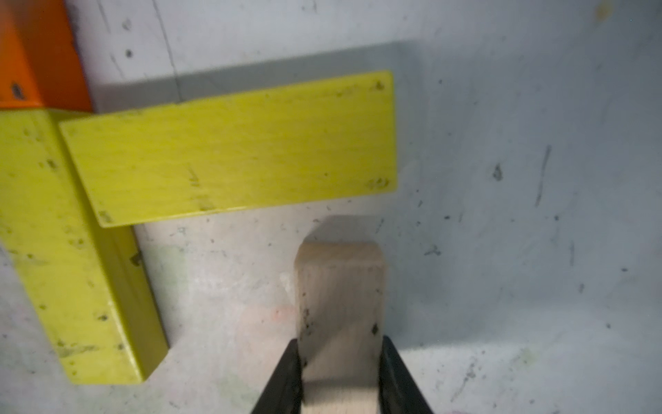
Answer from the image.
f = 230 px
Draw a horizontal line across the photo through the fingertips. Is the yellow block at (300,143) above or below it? Above.
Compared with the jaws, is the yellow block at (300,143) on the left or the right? Left.
